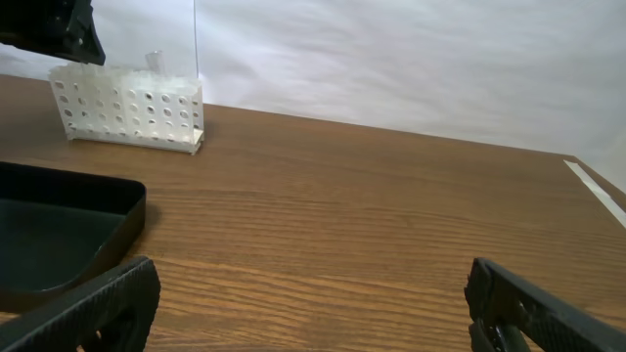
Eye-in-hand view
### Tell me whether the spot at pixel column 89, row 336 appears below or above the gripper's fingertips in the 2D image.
below

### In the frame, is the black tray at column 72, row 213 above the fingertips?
yes

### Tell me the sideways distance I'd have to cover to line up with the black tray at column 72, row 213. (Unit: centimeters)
25.9 centimeters left

